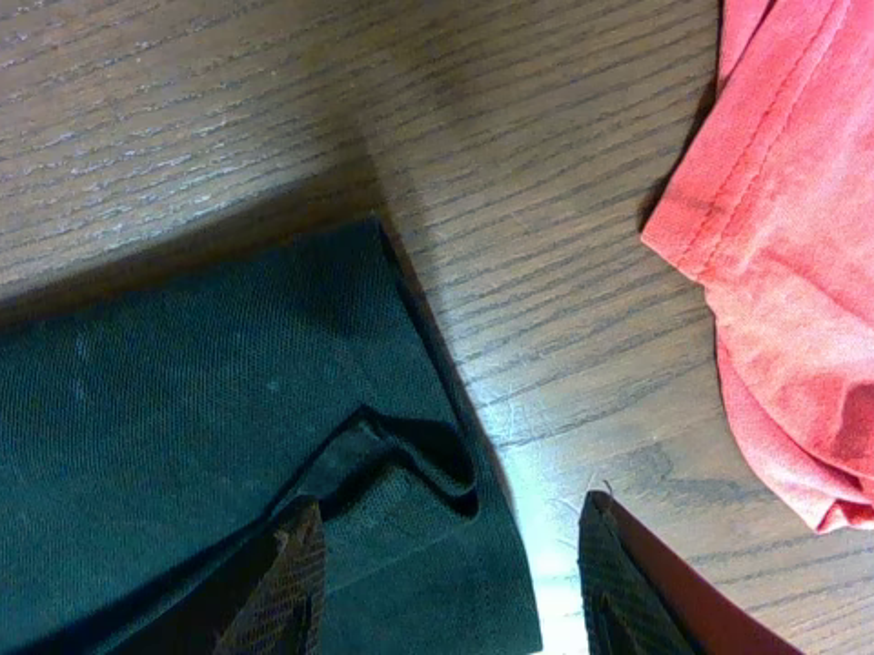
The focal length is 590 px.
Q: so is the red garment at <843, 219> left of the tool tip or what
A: No
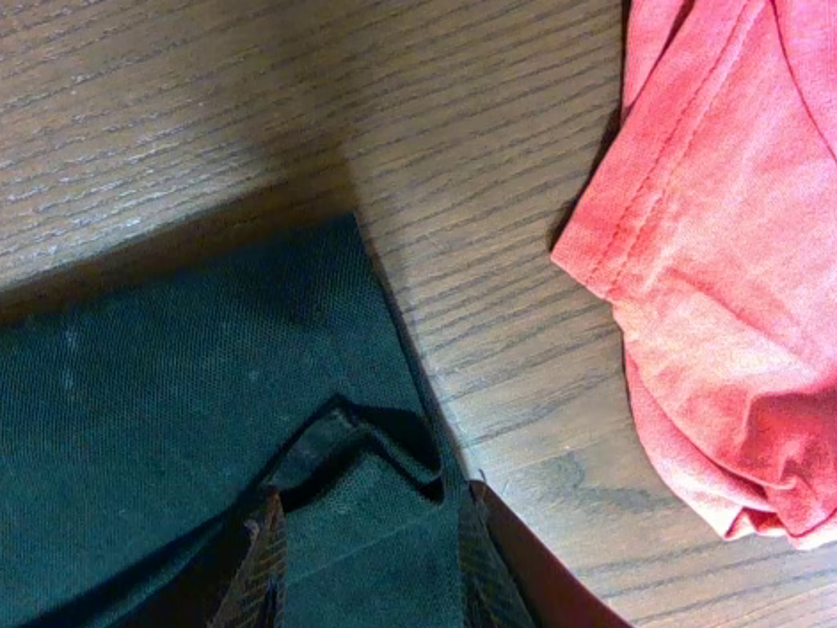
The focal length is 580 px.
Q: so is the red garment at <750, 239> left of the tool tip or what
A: No
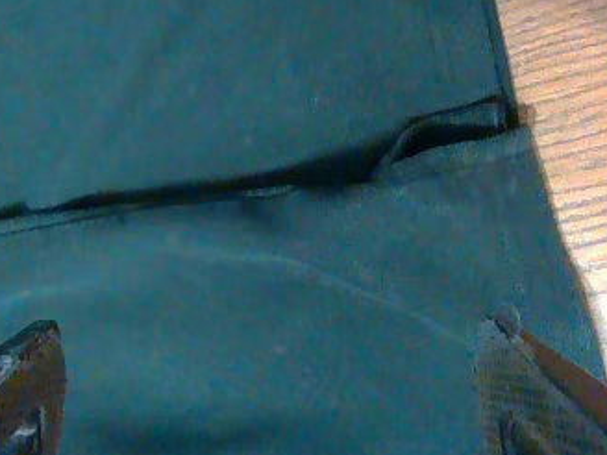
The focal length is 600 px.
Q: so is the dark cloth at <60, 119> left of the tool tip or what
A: Yes
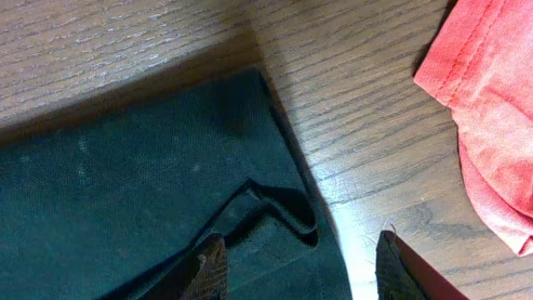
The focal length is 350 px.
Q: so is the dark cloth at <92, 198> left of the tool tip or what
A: Yes
